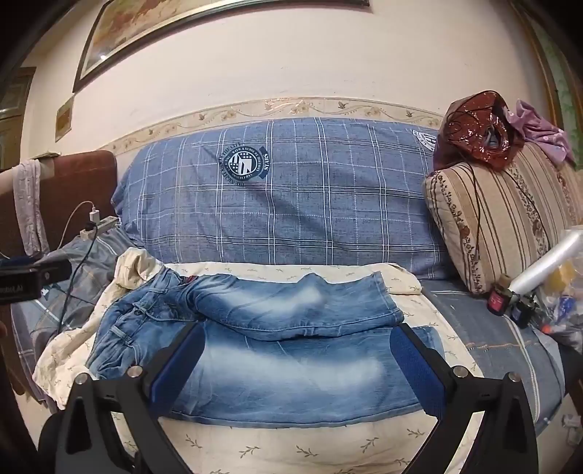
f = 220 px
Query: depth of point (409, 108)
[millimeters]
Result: About 716mm.
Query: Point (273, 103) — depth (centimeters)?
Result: Looks like 75.5cm.
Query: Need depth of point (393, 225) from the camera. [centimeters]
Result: The depth is 56.7cm.
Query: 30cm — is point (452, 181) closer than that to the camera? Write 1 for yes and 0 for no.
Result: 0
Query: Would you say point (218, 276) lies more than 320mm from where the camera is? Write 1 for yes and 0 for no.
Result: 1
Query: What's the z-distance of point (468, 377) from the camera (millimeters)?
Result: Approximately 55mm.
